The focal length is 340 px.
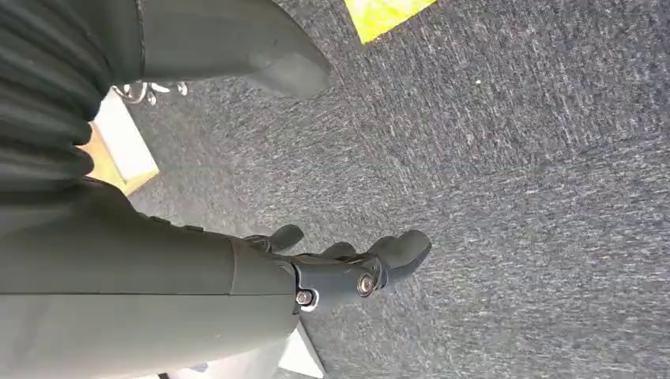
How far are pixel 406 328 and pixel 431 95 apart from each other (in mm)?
582

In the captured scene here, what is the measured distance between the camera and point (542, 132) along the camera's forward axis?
0.530m

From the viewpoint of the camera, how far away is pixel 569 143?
0.516m

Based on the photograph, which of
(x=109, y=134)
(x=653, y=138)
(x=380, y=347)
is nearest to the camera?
(x=653, y=138)

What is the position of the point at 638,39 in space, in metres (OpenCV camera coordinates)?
(0.384, -0.193, 0.429)

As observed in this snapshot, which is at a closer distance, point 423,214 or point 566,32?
point 566,32

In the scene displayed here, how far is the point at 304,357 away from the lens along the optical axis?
1118mm

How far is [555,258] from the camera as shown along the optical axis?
23.42 inches

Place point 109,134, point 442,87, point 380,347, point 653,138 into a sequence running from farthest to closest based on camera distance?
point 109,134 > point 380,347 > point 442,87 > point 653,138

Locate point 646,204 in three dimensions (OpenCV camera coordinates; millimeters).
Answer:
(454, 18, 493)

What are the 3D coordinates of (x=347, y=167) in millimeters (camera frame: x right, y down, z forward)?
(27, -54, 770)

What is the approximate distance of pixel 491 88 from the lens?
0.545 metres

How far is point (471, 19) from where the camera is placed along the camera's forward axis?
1.708 feet

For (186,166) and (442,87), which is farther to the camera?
(186,166)

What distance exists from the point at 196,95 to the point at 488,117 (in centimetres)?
77.3

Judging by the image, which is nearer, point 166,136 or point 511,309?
point 511,309

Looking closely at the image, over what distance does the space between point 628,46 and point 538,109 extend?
0.123 m

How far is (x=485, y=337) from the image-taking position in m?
0.743

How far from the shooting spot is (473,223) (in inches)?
25.82

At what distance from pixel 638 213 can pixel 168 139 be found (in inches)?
47.34

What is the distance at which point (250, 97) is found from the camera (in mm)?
849

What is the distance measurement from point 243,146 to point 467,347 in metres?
0.751

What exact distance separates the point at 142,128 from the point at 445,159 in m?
1.056
